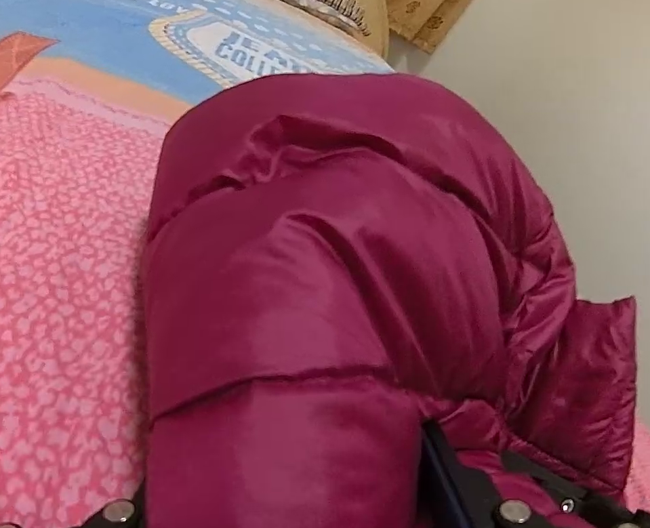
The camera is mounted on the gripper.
At what distance from the camera does the point at x=316, y=70 appear?
A) 0.312 m B) 0.170 m C) 1.051 m D) 0.573 m
-> D
At what distance from the camera does the point at x=455, y=266 appear?
A) 0.117 m B) 0.360 m C) 0.205 m D) 0.066 m
-> A
At what distance from the camera does the point at x=392, y=244 appear?
A) 0.105 m B) 0.073 m
-> A
At what distance from the camera does the point at x=73, y=336 appear?
A) 0.071 m B) 0.173 m C) 0.111 m
-> C
At what distance from the camera does the point at x=564, y=274 appear?
A) 0.159 m B) 0.051 m C) 0.090 m D) 0.282 m
-> A
At what distance from the camera does the point at x=494, y=279 appear?
A) 0.497 m B) 0.320 m C) 0.132 m D) 0.206 m
-> C
